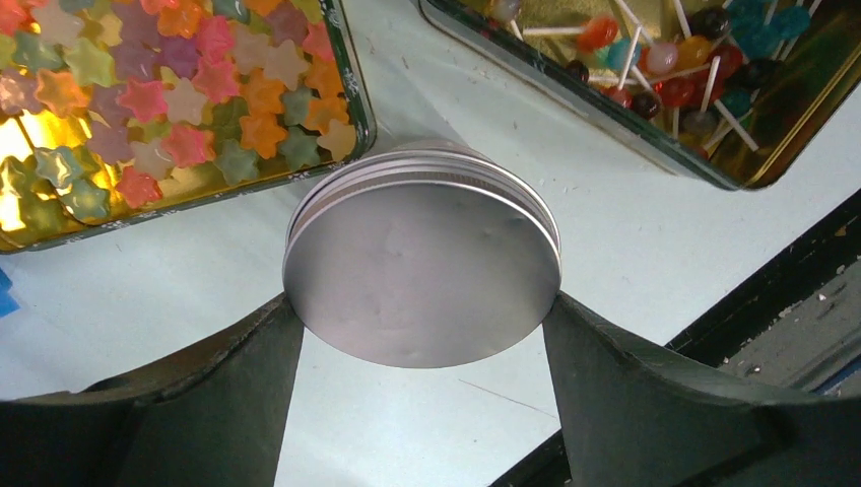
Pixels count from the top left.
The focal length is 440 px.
Can I get the width of the silver jar lid located at (422, 254)? Answer in inches. Answer in JSON.
Answer:
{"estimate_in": 2.9}
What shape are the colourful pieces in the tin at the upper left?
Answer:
Rounded stars
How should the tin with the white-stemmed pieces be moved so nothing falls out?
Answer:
Keep it level and move slowly
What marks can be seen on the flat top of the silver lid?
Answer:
A few small dents
